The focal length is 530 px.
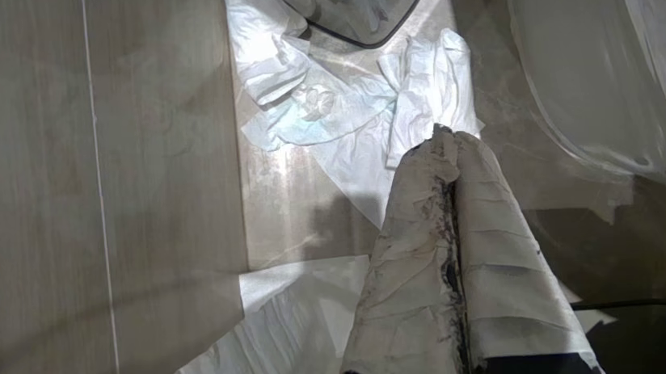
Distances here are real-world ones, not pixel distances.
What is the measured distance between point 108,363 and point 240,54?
1.229ft

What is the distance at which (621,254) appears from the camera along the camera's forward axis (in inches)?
21.92

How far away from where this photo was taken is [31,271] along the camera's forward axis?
0.962ft

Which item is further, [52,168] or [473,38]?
[473,38]

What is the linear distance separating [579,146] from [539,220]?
0.321ft

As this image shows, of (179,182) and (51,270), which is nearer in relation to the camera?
(51,270)

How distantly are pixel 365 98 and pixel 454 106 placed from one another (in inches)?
3.99

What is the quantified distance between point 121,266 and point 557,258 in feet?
1.448

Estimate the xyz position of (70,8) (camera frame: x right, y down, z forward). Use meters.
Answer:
(-0.163, -0.112, 0.349)

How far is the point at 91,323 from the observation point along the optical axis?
340mm

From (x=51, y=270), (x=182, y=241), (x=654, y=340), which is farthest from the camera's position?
(x=654, y=340)

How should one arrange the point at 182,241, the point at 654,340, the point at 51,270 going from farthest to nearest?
the point at 654,340, the point at 182,241, the point at 51,270

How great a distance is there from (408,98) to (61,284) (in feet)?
1.298

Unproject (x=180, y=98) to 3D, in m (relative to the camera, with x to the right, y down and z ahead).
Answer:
(-0.136, -0.080, 0.496)

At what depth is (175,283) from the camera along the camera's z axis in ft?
1.488

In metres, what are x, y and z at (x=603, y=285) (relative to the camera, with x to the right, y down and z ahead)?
(0.303, 0.111, 0.558)

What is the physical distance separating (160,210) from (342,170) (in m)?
0.231

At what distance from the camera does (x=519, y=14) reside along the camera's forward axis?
0.572 m

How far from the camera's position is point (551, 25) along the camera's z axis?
1.780 feet

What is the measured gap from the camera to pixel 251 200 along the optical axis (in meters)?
0.623

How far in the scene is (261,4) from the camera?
588 millimetres

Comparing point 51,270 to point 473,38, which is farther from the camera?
point 473,38

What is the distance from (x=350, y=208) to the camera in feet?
2.016
